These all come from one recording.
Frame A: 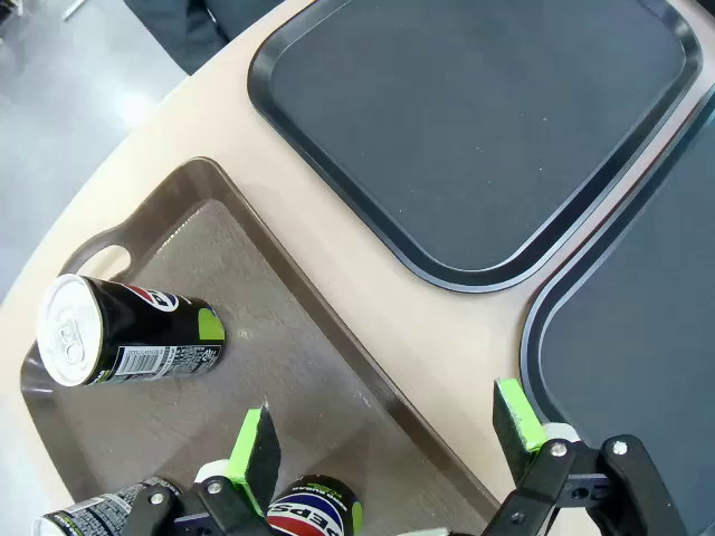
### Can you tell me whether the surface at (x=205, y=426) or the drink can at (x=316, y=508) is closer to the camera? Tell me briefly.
Closer: the drink can at (x=316, y=508)

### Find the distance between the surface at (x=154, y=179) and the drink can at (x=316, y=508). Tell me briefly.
Straight line: 265 millimeters.

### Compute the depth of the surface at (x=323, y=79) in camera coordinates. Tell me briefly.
It's 274 millimeters away.

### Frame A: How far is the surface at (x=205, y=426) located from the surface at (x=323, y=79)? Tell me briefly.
I get 262 millimeters.

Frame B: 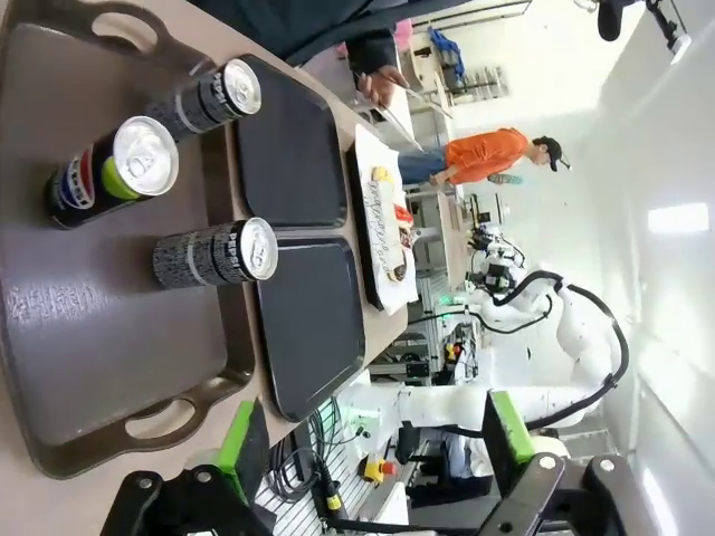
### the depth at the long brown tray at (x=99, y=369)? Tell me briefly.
Maybe 284 millimeters.

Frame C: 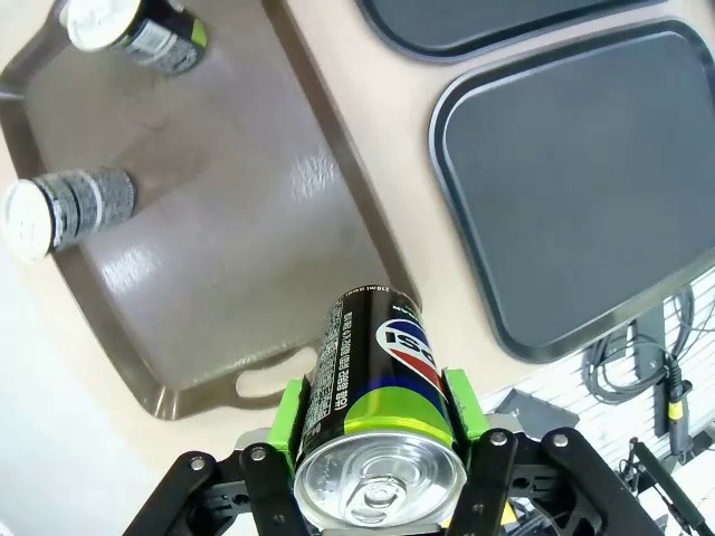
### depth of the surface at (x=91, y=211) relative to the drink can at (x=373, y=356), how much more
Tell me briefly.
About 104 millimeters further away.

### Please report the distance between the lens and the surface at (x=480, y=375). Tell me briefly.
368 millimeters from the camera.

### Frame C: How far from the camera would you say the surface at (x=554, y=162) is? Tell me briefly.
304 millimeters or so.

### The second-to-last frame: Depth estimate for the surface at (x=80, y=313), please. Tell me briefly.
Somewhere near 275 millimeters.

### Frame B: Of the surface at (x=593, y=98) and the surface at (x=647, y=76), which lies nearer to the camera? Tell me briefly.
I'd say the surface at (x=647, y=76).

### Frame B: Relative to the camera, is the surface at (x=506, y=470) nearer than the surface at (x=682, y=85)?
yes

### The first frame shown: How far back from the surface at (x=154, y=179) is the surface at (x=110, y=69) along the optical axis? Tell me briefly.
832 millimeters, approximately.

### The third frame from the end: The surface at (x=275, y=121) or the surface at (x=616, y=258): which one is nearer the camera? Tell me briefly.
The closer one is the surface at (x=616, y=258).

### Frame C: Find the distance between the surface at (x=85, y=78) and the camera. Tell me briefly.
Roughly 271 millimeters.

